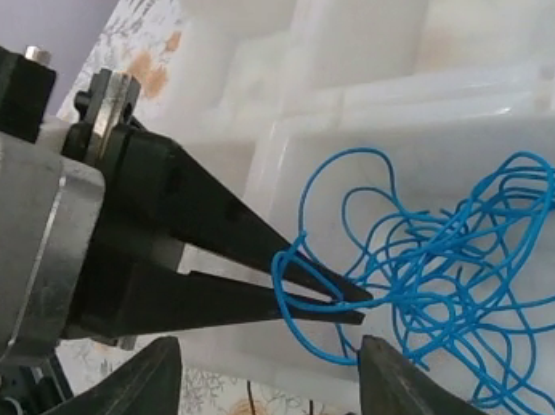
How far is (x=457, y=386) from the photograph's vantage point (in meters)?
0.28

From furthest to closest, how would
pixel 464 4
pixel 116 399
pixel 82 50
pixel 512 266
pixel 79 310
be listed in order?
1. pixel 82 50
2. pixel 464 4
3. pixel 512 266
4. pixel 79 310
5. pixel 116 399

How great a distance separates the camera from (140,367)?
11.6 centimetres

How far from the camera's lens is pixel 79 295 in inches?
6.55

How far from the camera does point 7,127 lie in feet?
0.37

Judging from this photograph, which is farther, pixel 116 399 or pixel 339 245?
pixel 339 245

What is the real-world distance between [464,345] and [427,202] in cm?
7.5

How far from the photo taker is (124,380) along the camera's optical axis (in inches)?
4.26

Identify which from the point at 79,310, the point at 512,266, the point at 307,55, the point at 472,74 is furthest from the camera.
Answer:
the point at 307,55

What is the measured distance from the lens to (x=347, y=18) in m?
0.32

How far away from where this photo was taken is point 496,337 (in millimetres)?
271

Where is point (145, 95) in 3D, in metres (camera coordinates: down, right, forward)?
(-0.098, -0.117, 0.568)

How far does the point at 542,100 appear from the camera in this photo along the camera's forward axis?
8.36 inches

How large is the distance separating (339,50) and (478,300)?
0.14 m

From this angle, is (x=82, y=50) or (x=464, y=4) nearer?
(x=464, y=4)

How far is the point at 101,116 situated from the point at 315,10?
16.5cm

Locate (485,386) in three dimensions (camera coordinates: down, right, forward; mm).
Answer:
(77, 89, 265)

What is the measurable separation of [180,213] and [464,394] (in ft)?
0.54

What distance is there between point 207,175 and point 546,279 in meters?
0.16

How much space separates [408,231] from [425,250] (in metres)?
0.03

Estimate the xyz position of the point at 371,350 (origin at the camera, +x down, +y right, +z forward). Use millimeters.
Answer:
(30, 20, 132)

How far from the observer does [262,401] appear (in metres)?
0.35
